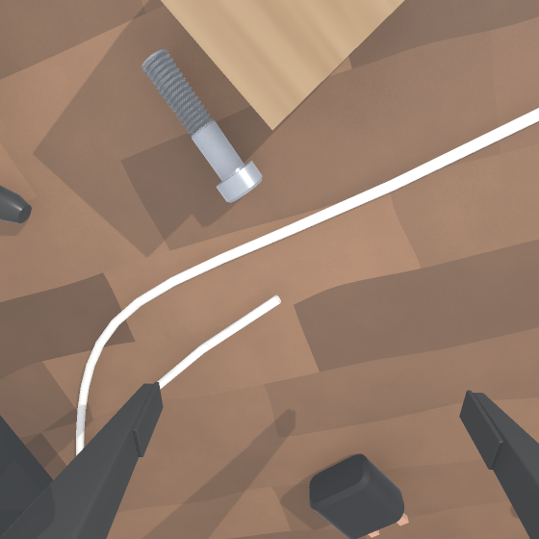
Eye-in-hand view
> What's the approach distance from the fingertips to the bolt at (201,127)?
About 2.0 inches.
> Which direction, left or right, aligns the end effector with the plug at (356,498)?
Right.
